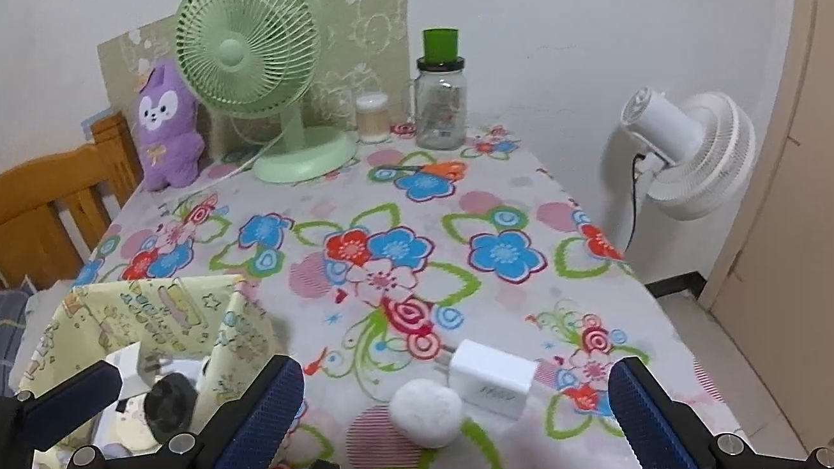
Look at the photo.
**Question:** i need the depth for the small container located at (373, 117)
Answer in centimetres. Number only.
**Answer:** 60.9

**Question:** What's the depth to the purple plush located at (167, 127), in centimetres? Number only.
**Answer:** 48.9

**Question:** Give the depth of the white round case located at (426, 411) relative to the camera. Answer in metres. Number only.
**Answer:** 0.249

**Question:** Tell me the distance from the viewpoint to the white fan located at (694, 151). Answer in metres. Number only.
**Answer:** 0.643

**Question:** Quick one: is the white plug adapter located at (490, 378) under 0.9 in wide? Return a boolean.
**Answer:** false

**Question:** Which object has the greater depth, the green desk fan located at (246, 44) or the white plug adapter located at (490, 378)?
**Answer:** green desk fan

